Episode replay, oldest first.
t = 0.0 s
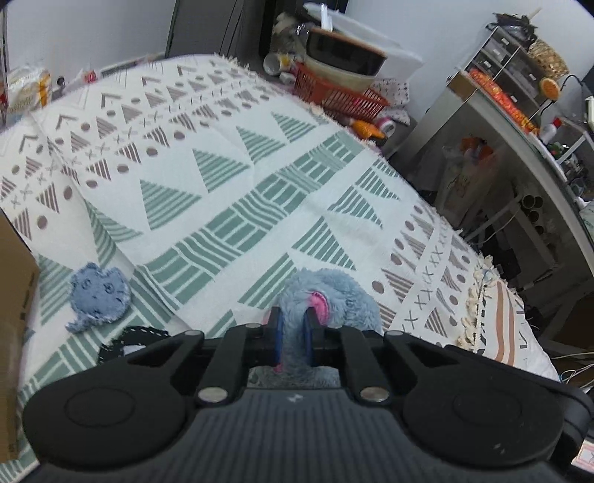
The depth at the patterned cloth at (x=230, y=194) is 300mm.
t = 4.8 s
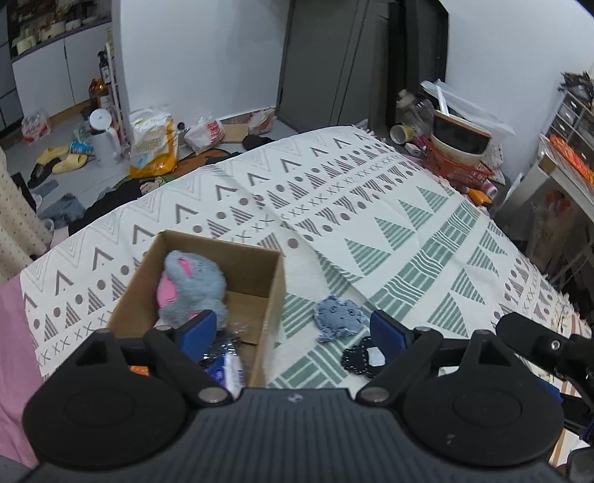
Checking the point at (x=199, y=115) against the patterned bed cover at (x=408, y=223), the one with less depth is the patterned bed cover at (x=408, y=223).
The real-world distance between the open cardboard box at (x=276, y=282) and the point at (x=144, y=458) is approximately 227mm.
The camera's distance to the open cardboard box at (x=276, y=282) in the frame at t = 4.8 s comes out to 262mm.
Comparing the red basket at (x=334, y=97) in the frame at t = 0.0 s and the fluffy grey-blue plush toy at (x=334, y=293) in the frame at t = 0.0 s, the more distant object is the red basket.
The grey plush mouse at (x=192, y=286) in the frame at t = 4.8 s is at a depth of 261mm.
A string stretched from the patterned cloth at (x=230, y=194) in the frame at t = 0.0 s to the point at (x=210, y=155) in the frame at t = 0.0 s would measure 67mm.
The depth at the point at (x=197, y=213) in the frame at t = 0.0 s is 274mm.
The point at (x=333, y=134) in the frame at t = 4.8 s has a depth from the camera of 633mm.
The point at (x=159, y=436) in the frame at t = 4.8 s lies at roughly 42mm from the camera.
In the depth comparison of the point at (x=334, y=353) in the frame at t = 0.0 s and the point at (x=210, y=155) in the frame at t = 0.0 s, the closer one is the point at (x=334, y=353) in the frame at t = 0.0 s.
